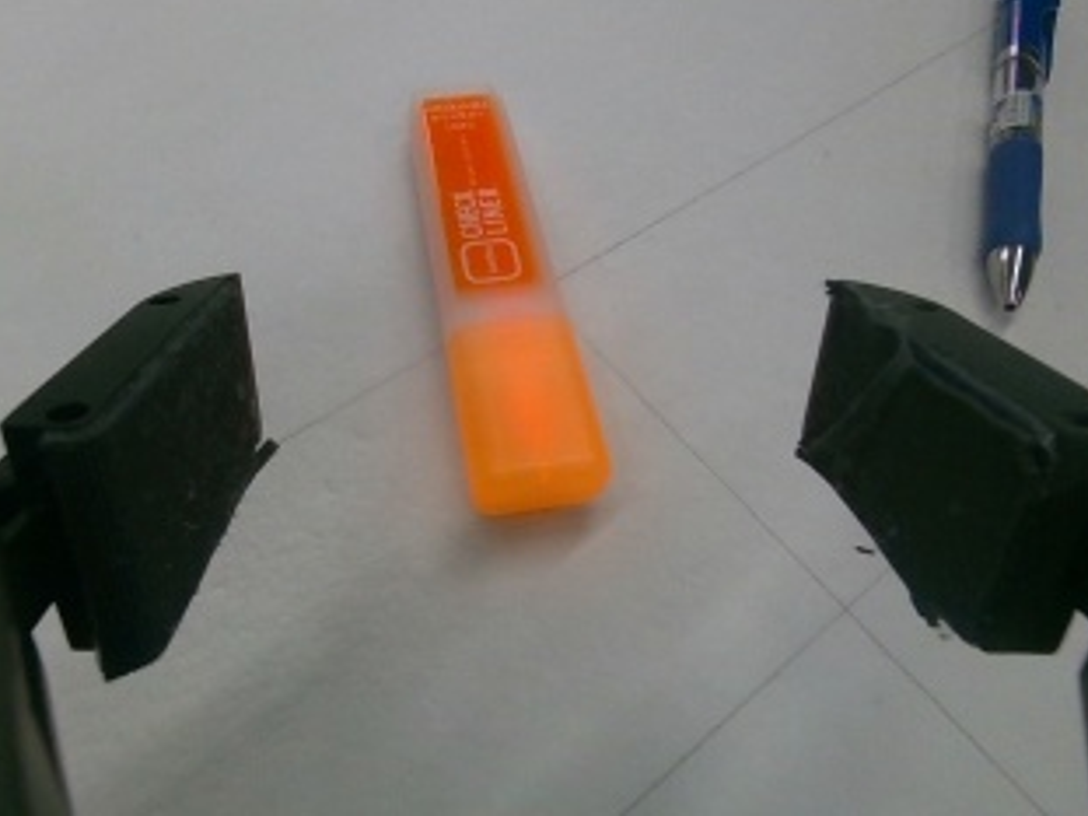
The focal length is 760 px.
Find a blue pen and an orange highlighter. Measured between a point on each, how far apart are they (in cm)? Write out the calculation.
Blue pen: at (1016, 138), depth ~ 19.6 cm
Orange highlighter: at (505, 302), depth ~ 15.4 cm
Difference in the image plane ~ 14.3 cm
Depth difference = 19.6 - 15.4 = 4.2 cm
Distance = sqrt(difference in the image plane**2 + depth difference**2) = sqrt(14.3**2 + 4.2**2) = 14.9 cm
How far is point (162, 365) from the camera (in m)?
0.082
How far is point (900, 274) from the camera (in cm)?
18.4
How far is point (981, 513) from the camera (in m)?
0.075
